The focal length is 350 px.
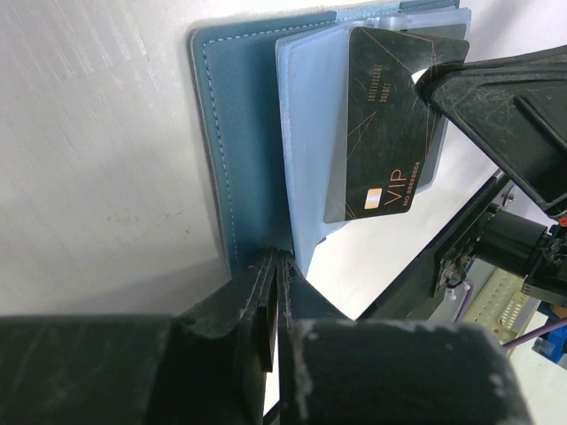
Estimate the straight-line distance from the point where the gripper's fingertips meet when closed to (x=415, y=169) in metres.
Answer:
0.089

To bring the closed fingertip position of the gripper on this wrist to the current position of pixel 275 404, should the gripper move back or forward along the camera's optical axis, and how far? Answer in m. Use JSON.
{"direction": "forward", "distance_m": 0.066}

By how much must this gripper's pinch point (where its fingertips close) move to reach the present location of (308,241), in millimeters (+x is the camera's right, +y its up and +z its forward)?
(14, 5, 0)

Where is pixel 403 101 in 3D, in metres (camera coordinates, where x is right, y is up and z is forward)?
(0.053, 0.052, 0.156)

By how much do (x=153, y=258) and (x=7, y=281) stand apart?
0.039 meters

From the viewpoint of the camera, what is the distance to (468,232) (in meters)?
0.364

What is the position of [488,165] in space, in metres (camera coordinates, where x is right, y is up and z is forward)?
(0.206, 0.052, 0.352)

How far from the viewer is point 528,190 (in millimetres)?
161

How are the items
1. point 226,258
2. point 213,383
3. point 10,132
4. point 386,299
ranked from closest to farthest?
point 213,383 < point 10,132 < point 226,258 < point 386,299

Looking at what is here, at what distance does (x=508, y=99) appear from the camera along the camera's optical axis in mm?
146

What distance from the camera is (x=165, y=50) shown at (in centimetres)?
9.2

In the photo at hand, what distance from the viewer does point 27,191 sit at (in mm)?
83

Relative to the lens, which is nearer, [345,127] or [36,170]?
[36,170]

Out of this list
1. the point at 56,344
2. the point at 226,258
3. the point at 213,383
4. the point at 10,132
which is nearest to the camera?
the point at 56,344

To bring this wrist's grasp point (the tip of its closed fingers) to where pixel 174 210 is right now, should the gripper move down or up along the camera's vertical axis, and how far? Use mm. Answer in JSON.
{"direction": "up", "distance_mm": 18}

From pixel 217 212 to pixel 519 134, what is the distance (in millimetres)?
135

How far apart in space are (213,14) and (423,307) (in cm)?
37.4

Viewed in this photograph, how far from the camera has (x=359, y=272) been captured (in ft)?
0.769

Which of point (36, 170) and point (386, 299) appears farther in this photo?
point (386, 299)

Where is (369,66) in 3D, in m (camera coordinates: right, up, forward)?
(0.033, 0.060, 0.138)

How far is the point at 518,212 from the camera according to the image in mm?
497

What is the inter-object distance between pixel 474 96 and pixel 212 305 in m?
0.139

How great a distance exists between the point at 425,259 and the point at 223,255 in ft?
0.792

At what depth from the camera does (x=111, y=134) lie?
9.1 cm

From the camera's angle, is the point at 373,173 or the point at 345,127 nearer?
the point at 345,127

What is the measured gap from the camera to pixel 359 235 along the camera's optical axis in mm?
213

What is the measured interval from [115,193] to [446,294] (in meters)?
0.436
